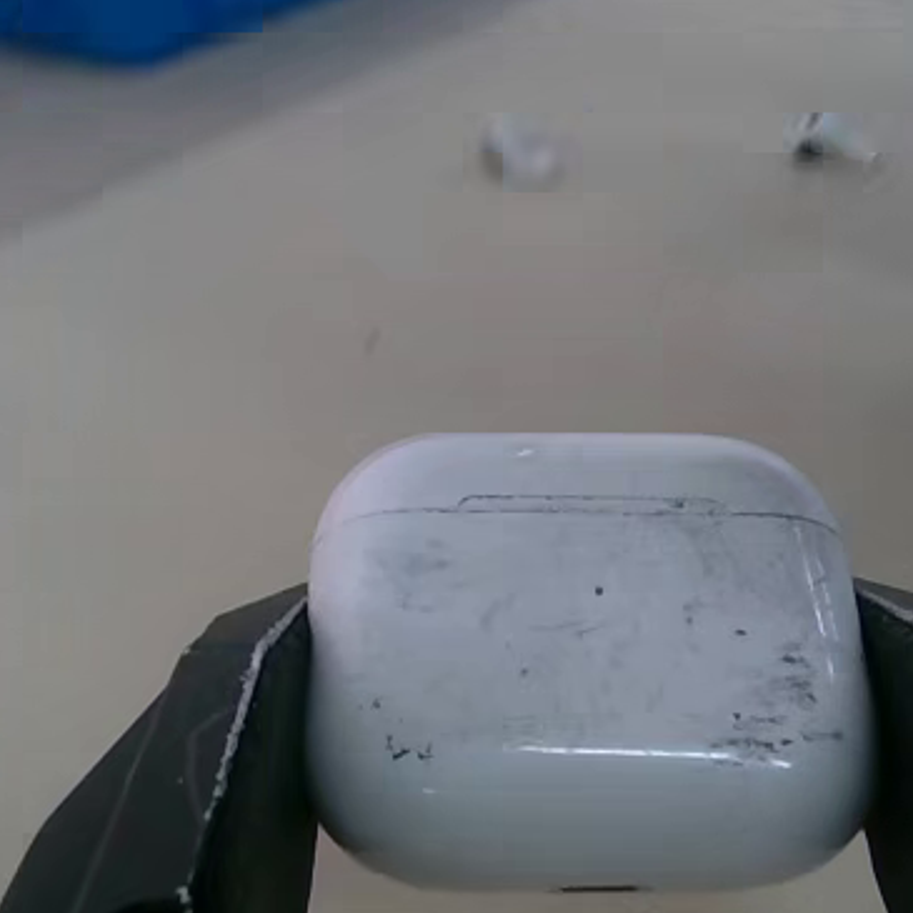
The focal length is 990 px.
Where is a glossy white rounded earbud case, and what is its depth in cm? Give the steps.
Location: (589, 684)
Opposite edges: (313, 662), (861, 662)
Size in the image = 861 - 313 = 548 px
Physical size ≈ 4.7 cm
Depth = focal length · physical size / size in the image = 990 · 4.7 / 548 = 8.5 cm
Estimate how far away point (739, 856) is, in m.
0.078
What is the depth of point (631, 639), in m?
0.084
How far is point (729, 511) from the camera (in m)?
0.092
